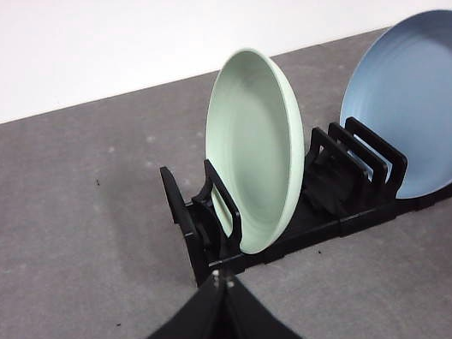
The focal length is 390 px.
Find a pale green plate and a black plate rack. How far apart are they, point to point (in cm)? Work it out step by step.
Pale green plate: at (253, 137), depth ≈ 40.9 cm
Black plate rack: at (348, 192), depth ≈ 43.7 cm
Offset across the image ≈ 12.3 cm
Depth offset = 43.7 - 40.9 = 2.8 cm
Total distance = √(offset across the image² + depth offset²) = √(12.3² + 2.8²) = 12.6 cm
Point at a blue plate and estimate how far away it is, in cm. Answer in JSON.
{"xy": [419, 89], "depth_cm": 44.5}
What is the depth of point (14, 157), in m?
0.64
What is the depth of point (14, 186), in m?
0.58
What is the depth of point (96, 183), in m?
0.56
